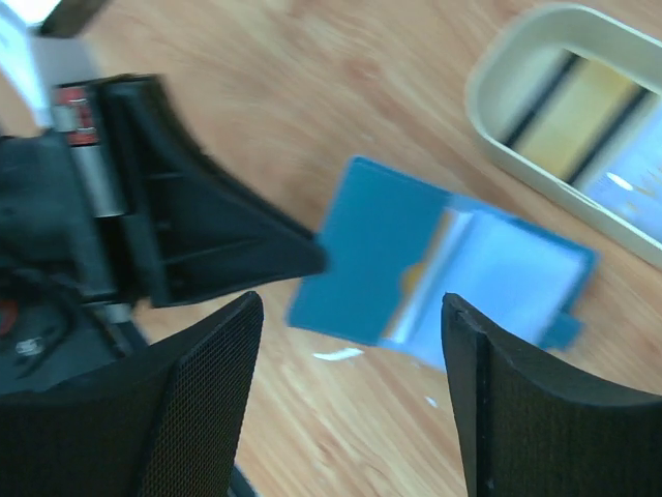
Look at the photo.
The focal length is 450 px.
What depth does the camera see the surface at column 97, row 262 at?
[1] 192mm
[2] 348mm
1

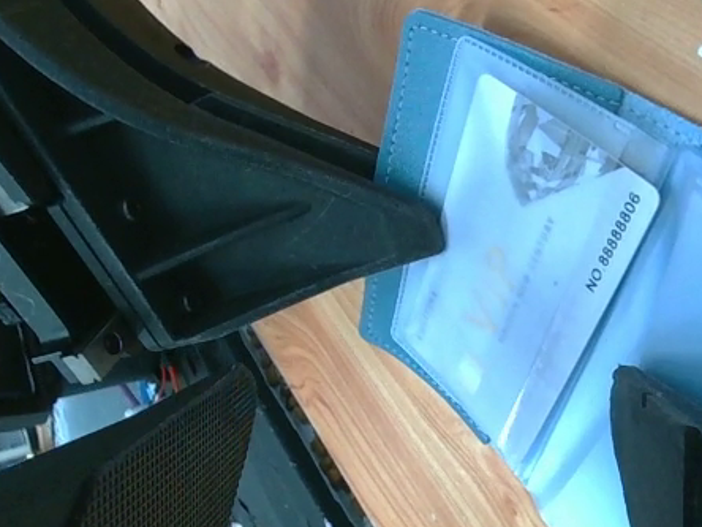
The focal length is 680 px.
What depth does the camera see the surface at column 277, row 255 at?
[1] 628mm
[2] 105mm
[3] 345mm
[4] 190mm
4

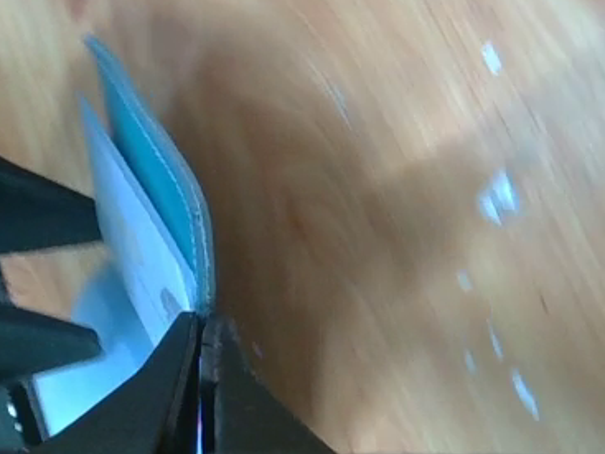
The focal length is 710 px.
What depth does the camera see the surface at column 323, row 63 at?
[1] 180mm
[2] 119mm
1

